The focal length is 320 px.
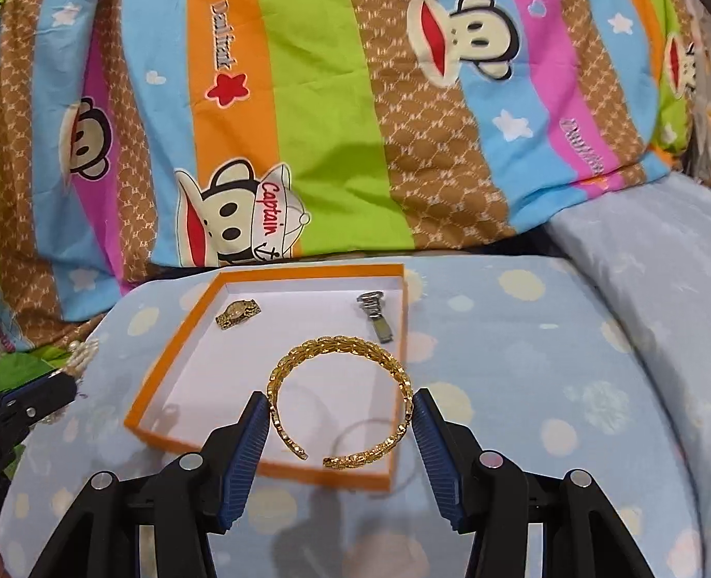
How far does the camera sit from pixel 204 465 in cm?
6.4

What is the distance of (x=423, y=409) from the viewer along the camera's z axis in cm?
10.0

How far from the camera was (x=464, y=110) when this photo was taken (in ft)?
1.329

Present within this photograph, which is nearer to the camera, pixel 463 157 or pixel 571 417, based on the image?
pixel 571 417

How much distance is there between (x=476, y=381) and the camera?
0.730 feet

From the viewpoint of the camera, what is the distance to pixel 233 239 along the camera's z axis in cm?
43.2

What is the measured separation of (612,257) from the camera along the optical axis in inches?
10.21

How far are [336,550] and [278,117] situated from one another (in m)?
0.506

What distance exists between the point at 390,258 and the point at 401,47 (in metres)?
0.343

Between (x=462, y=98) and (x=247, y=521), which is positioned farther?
(x=462, y=98)

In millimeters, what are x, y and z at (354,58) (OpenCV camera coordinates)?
(3, -354, 399)

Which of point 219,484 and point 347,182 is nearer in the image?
point 219,484

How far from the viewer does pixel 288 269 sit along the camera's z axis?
0.331 meters

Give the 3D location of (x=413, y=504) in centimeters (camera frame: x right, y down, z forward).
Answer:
(3.7, 12.7, 15.8)

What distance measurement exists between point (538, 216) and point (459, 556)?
37.6 centimetres

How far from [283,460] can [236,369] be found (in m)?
0.103

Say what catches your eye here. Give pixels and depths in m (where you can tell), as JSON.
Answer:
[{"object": "small gold watch", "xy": [238, 313], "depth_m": 0.309}, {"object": "silver watch", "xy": [377, 316], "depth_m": 0.283}, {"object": "box", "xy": [153, 381], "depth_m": 0.229}, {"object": "pale blue pillow", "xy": [661, 262]}, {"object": "striped cartoon-monkey quilt", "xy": [339, 101], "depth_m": 0.411}, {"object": "gold open bangle", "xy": [339, 402]}]

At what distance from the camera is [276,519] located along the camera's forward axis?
15.7 cm
